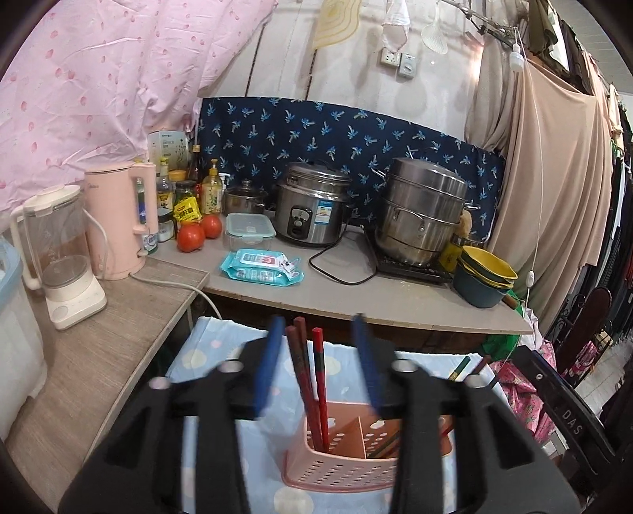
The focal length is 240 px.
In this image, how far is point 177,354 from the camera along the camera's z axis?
15.14 inches

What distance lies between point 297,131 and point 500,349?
1.225 m

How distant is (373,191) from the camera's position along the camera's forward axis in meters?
1.022

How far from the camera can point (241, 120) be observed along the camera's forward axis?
2.927ft

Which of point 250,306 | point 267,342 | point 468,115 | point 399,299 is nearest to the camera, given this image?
point 267,342

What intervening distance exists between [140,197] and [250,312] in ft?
1.258

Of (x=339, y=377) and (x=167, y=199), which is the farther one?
(x=167, y=199)

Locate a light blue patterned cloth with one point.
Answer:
(222,356)

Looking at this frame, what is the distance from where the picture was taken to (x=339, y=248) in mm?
868

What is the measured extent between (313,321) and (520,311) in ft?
2.719

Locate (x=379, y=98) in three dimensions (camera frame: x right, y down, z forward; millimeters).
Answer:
(287, -726, 923)

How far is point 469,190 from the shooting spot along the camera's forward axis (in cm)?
92.5

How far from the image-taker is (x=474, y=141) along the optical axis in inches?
36.55

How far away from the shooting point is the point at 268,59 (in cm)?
84.4

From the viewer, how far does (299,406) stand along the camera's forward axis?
0.323 meters

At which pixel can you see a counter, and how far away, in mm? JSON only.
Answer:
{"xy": [356, 292], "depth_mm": 628}

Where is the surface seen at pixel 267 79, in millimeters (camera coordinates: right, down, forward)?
(-231, -817, 890)

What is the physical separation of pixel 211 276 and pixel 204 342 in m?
0.207

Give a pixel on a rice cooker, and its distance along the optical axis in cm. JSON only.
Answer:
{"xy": [312, 206], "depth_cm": 74.4}

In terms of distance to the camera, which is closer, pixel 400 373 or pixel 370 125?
pixel 400 373

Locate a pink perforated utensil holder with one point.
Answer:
(340, 466)
